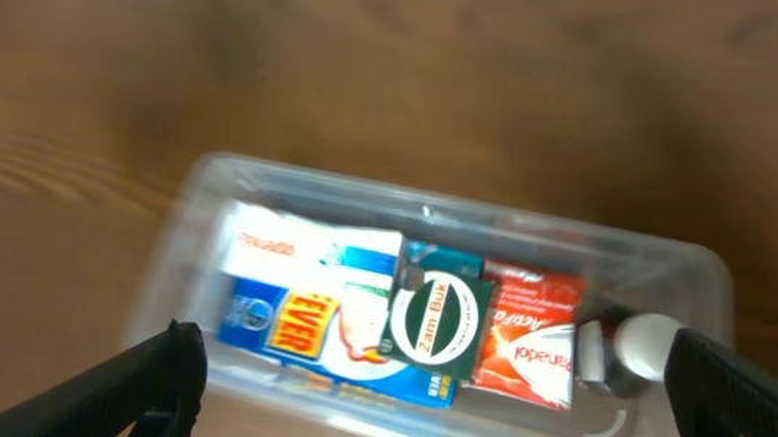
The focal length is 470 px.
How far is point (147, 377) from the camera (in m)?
0.077
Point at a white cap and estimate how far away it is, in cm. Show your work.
Pixel: (646, 333)
Opposite edges: (633, 372), (654, 315)
Size in the image = sqrt((654 - 633)^2 + (372 - 315)^2) = 61 px
Real size ≈ 3.0 cm
Distance from the camera = focal length * real size / size in the image = 470 * 3.0 / 61 = 23.1 cm
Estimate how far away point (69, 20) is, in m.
0.497
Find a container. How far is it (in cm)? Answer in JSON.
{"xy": [656, 274], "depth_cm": 29.1}
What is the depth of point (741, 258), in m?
0.345
